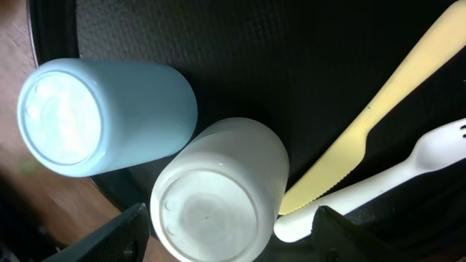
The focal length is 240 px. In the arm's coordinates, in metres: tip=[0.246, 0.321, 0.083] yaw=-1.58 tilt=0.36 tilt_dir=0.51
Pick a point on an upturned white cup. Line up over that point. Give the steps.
Upturned white cup: pixel (218, 190)
Spot straight below the gripper: (234, 207)
Offset right in the image ≈ -0.007 m
Offset up in the image ≈ 0.008 m
Image right, in the arm's axes = (cos(yaw), sin(yaw)) = (cos(-1.58), sin(-1.58)) = (-0.009, -1.000)
Image up, in the arm's axes = (-sin(yaw), cos(yaw)) = (1.000, -0.009)
Move = offset right × image right + offset up × image up = -0.007 × (-0.009, -1.000) + 0.008 × (1.000, -0.009) = (0.008, 0.007) m
Target = tip + move = (0.246, 0.321) + (0.008, 0.007) = (0.254, 0.328) m
Length of the move = √(0.008² + 0.007²) = 0.011 m
Lined up before the move (within 0.02 m)? 0.011 < 0.02, so yes
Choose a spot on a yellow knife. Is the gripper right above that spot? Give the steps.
Yellow knife: pixel (378, 116)
Spot straight below the gripper: (234, 207)
Offset right in the image ≈ 0.087 m
Offset up in the image ≈ 0.038 m
Image right, in the arm's axes = (cos(yaw), sin(yaw)) = (cos(-1.58), sin(-1.58)) = (-0.009, -1.000)
Image up, in the arm's axes = (-sin(yaw), cos(yaw)) = (1.000, -0.009)
Move = offset right × image right + offset up × image up = 0.087 × (-0.009, -1.000) + 0.038 × (1.000, -0.009) = (0.037, -0.087) m
Target = tip + move = (0.246, 0.321) + (0.037, -0.087) = (0.283, 0.234) m
Length of the move = √(0.037² + (-0.087)²) = 0.095 m
Lined up (within 0.02 m)? 0.095 ≥ 0.02, so no
